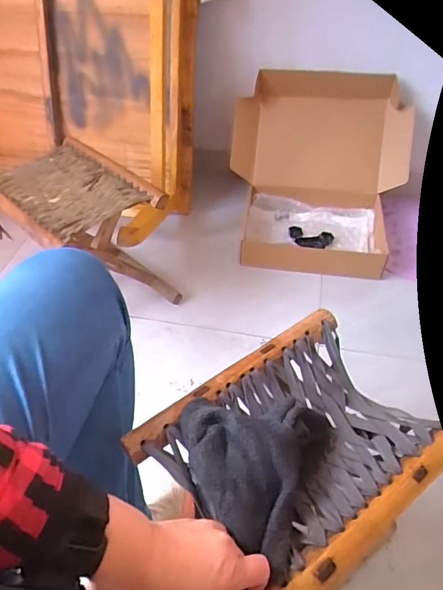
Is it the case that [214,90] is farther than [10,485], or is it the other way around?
[214,90]

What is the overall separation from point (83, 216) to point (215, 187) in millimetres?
552

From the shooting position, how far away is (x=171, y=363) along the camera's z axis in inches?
40.48

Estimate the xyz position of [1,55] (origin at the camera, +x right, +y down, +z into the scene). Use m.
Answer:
(-0.606, -0.660, 1.238)

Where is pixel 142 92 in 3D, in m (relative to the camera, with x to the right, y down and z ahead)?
(-0.202, -0.518, 1.149)

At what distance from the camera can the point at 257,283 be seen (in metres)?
1.116

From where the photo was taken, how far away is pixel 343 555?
0.407m

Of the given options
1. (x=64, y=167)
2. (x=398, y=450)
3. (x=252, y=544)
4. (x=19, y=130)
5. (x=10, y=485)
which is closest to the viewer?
(x=10, y=485)

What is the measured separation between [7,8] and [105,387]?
47.49 inches

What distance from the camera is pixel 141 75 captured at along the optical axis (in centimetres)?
110.1

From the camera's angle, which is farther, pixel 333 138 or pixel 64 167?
pixel 333 138

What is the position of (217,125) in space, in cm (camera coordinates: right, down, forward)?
(-1.3, -50.7, 134.6)

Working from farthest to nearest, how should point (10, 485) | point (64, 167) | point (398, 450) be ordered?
point (64, 167)
point (398, 450)
point (10, 485)

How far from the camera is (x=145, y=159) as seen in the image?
123.2 cm

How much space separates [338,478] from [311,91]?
1027 millimetres

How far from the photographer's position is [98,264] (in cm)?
51.8

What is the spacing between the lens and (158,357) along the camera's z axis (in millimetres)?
1029

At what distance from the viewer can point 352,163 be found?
1226mm

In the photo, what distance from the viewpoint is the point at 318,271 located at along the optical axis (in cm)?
111.7

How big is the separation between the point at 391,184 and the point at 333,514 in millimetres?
953

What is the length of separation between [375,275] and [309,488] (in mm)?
727

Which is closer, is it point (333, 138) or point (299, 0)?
point (299, 0)

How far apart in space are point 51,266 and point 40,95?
1.009 meters
